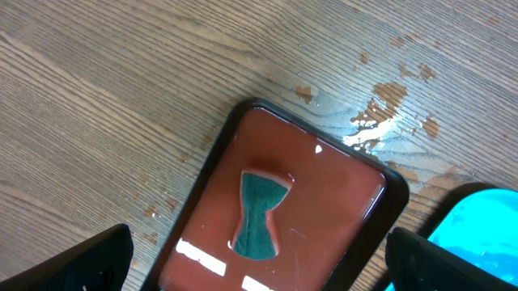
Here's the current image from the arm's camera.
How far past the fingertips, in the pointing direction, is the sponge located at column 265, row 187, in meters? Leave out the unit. 0.148
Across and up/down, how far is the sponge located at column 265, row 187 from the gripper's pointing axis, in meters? 0.005 to the right / 0.081 down
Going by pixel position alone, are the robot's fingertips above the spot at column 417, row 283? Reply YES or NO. YES
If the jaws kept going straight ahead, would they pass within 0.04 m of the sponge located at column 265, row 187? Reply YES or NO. NO
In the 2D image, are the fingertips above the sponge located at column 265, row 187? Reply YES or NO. NO
